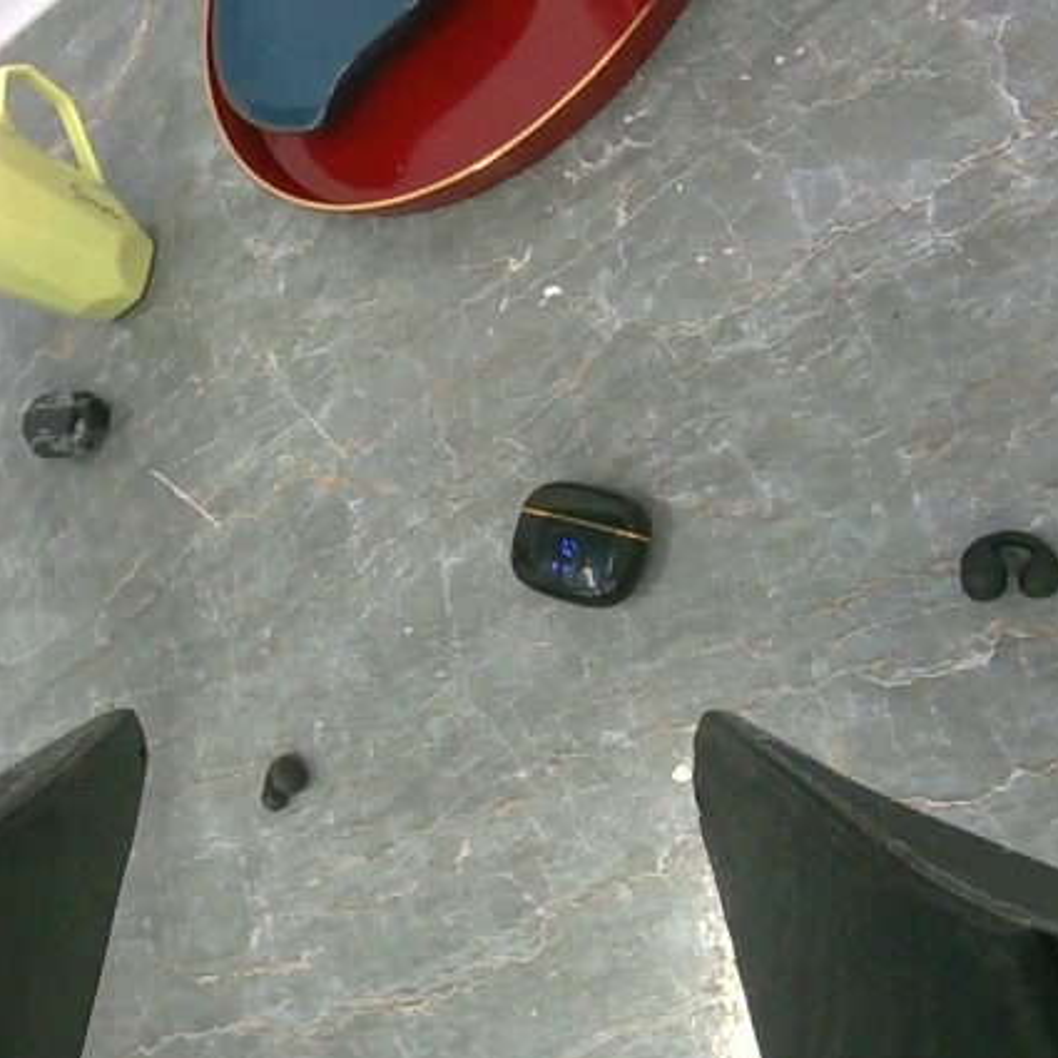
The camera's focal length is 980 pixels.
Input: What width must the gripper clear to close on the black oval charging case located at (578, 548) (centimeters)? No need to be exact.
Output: 5 centimeters.
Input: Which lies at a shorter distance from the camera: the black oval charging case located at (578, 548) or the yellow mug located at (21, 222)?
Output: The black oval charging case.
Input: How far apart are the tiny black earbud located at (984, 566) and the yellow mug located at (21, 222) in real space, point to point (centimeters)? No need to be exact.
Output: 46 centimeters.
